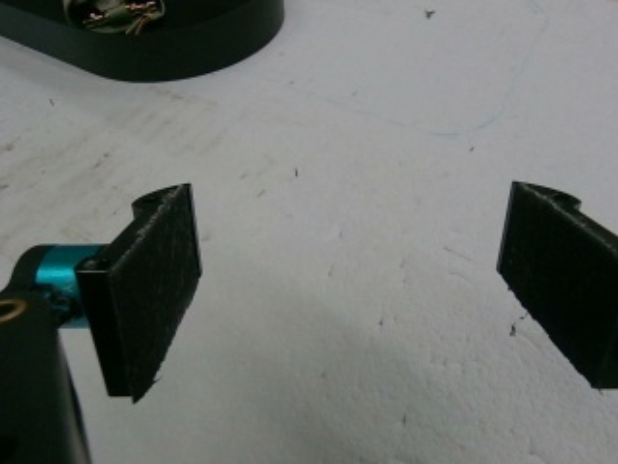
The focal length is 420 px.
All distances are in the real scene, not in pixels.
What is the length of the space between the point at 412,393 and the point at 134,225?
9.8 centimetres

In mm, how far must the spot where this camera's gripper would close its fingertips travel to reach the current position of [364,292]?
49

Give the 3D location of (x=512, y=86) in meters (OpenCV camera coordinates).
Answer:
(0.116, -0.083, 0.236)

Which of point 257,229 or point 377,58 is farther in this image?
point 377,58

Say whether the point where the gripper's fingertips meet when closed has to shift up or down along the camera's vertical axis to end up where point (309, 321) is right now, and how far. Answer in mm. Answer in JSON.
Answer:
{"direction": "down", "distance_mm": 26}

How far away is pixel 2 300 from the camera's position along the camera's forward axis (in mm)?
69

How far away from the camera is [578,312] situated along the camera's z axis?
3.26 inches

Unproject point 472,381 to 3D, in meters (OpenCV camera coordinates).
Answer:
(0.053, 0.049, 0.135)

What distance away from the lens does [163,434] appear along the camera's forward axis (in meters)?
0.128

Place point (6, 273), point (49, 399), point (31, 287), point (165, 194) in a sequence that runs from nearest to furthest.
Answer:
point (49, 399), point (31, 287), point (165, 194), point (6, 273)

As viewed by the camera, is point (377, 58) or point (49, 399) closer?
point (49, 399)

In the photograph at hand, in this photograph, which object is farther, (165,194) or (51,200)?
(51,200)

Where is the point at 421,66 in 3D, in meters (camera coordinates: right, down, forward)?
(0.068, -0.100, 0.252)

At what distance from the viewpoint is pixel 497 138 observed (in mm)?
209

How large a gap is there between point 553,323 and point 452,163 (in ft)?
0.400

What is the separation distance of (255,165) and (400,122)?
7.9 centimetres

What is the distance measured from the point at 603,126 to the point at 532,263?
162 millimetres

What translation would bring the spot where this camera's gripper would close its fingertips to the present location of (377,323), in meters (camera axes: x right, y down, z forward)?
(0.014, 0.026, 0.037)

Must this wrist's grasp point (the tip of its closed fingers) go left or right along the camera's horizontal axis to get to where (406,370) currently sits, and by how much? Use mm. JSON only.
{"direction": "right", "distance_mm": 22}

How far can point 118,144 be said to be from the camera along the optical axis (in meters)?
0.216

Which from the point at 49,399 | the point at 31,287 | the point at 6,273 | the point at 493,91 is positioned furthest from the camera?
the point at 493,91

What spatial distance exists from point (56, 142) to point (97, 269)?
18.4 cm

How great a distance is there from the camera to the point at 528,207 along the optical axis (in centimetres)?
9.9

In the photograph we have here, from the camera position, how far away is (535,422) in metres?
0.126

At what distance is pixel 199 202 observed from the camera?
0.626 feet

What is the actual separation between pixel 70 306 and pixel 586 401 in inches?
5.75

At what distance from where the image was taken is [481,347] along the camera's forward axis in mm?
142
